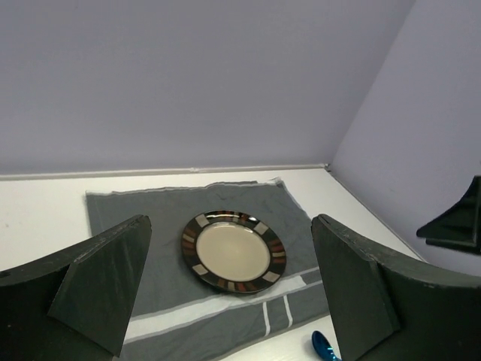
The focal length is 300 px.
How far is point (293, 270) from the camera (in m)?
0.620
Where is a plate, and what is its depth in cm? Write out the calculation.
Location: (231, 250)
Opposite edges: (181, 243), (286, 260)
Span in the image = sqrt((286 - 181)^2 + (260 - 243)^2) = 106 px
True span ≈ 22.0 cm
Depth = focal length * true span / span in the image = 300 * 22.0 / 106 = 62.3 cm
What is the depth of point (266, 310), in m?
0.526
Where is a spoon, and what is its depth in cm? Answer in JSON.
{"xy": [321, 345], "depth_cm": 48.8}
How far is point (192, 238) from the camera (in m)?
0.604
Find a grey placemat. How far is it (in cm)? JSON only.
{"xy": [183, 321], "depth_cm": 46.9}
